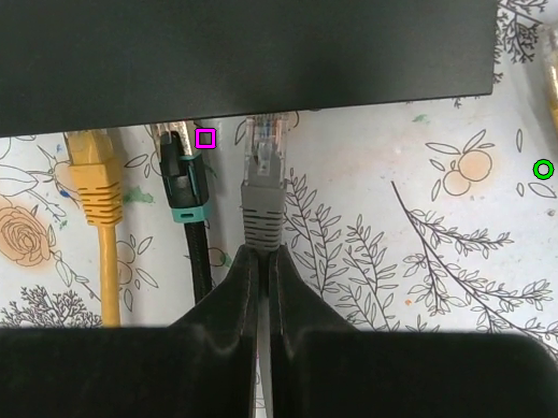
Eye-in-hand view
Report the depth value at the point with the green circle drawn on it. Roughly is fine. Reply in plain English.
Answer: From the look of it, the point with the green circle drawn on it is 13 centimeters from the camera.
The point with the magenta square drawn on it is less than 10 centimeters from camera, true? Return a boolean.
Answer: False
